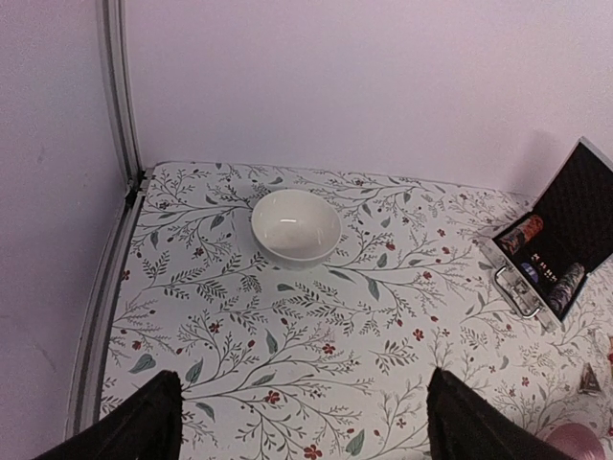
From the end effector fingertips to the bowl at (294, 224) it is 36.7 cm.
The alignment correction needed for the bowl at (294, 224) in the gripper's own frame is 1.4 cm to the left and 10.8 cm down.
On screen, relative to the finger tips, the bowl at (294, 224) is higher.
